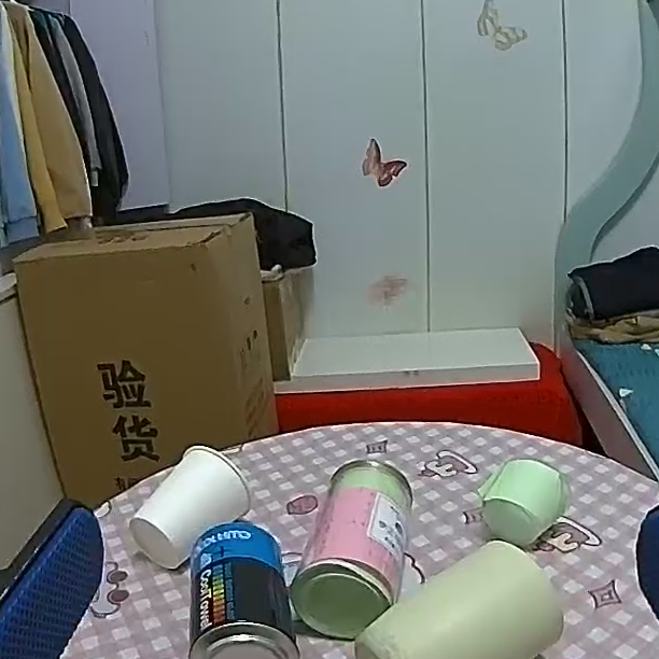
Prompt: Should the white paper cup seen at (206,492) be slid right or left to be centred horizontally, assuming the camera doesn't move?
Response: right

Prompt: Keeping the green cup seen at (523,496) where it is, which way must the white paper cup seen at (206,492) be moved to reach it, right or left?
Response: right

Prompt: width of the green cup seen at (523,496) less than 4 centimeters? Return a boolean.
Response: False

